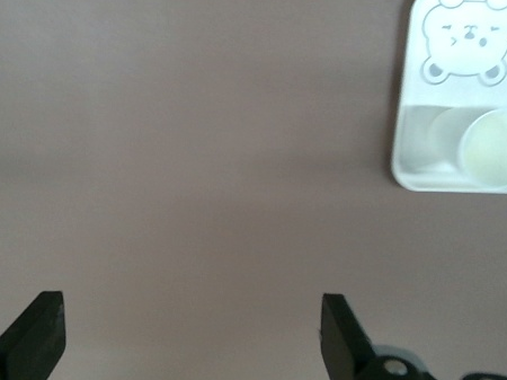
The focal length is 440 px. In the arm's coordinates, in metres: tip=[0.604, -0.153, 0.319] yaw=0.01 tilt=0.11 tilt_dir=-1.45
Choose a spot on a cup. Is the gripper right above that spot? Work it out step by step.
Cup: at (492, 146)
Going straight down, the gripper lands at: (207, 150)
Gap right in the image: about 0.271 m
Gap up in the image: about 0.015 m
Image right, in the arm's axes = (cos(yaw), sin(yaw)) = (cos(0.01), sin(0.01)) = (1.000, 0.010)
Image up, in the arm's axes = (-sin(yaw), cos(yaw)) = (-0.010, 1.000)
Move = gap right * image right + gap up * image up = 0.271 * (1.000, 0.010) + 0.015 * (-0.010, 1.000) = (0.271, 0.018) m
Target = tip + move = (0.604, -0.153) + (0.271, 0.018) = (0.875, -0.135) m
Length of the move = sqrt(0.271^2 + 0.018^2) = 0.272 m
Lined up (within 0.02 m)? 0.272 >= 0.02, so no
